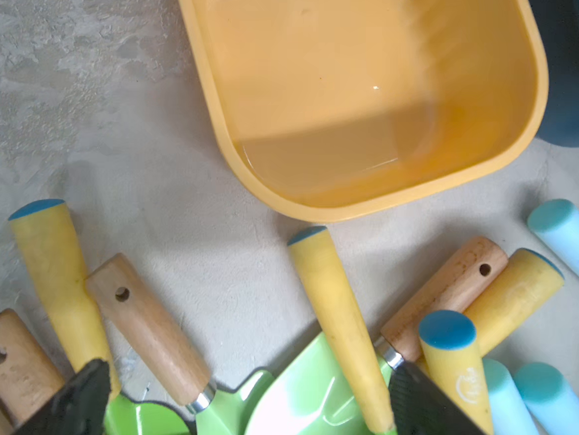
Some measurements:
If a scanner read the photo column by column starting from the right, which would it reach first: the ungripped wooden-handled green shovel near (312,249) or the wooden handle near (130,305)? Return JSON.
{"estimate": "the ungripped wooden-handled green shovel"}
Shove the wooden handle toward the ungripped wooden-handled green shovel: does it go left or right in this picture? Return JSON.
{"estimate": "right"}
